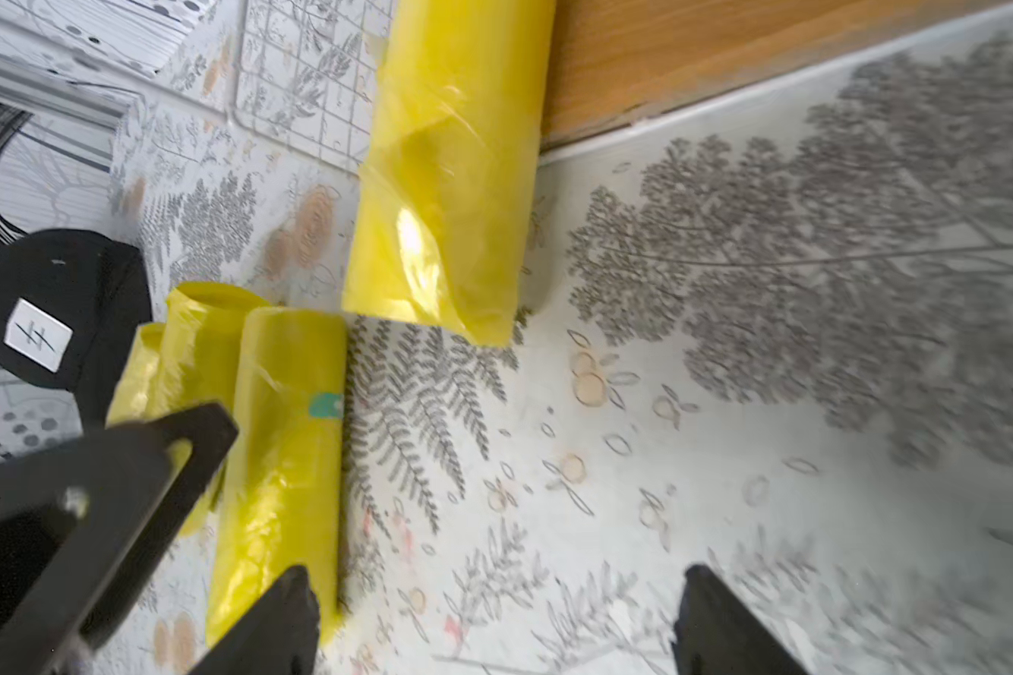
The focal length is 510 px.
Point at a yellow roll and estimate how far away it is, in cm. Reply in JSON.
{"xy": [449, 167], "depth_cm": 14.3}
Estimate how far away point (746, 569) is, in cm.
12.7
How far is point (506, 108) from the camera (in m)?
0.149
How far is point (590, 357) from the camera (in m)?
0.163
